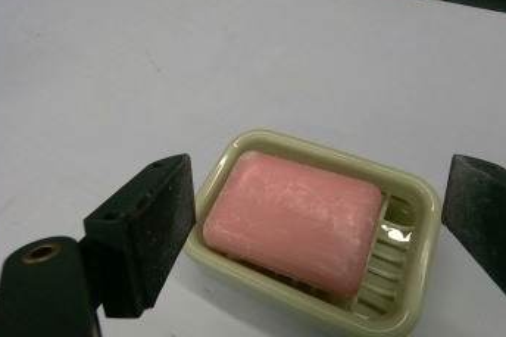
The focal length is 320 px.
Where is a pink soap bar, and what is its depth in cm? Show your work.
Pixel: (291, 221)
Endpoints: (219, 194), (370, 244)
Span in the image = √((370 − 219)² + (244 − 194)²) = 159 px
Physical span ≈ 7.6 cm
Depth = focal length × physical span ÷ span in the image = 320 × 7.6 ÷ 159 = 15.3 cm
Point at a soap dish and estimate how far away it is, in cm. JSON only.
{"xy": [380, 312], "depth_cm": 14.3}
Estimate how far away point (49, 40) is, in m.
0.32
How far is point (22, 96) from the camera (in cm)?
27.9
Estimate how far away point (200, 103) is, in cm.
25.5
